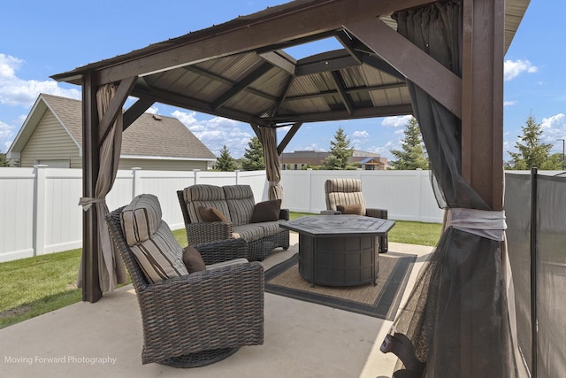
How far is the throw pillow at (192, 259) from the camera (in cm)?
261.7
